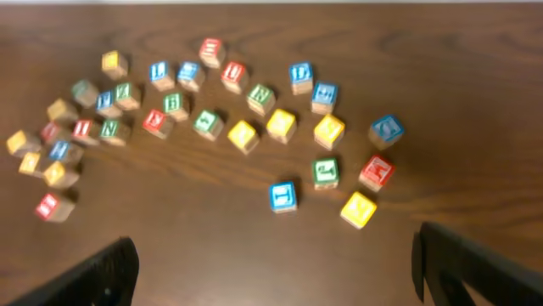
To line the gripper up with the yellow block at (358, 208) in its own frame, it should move 10.5 centimeters right and 12.6 centimeters down.
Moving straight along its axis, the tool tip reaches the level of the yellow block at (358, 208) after 19.8 centimeters.
